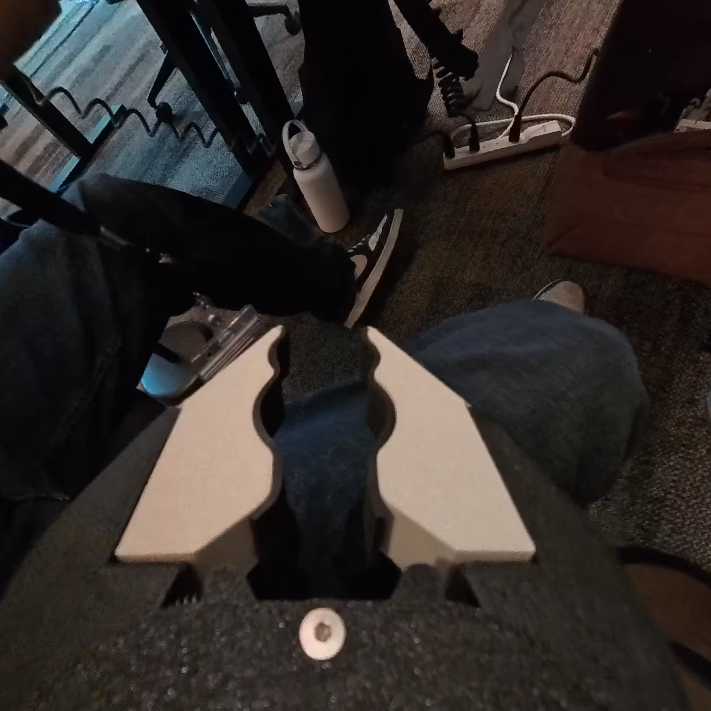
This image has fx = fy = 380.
The distance from the camera to the power strip at pixel <505, 140> comes out to 978 millimeters.
Going straight from point <695, 313> to the white bottle at pixel <318, 177> covers 786 millimeters.
From where the picture was taken, the white bottle at pixel <318, 177> is about 896 millimeters away.
Comparing how far point <361, 250> and point <103, 58> are from the camera, the nearer is point <361, 250>.
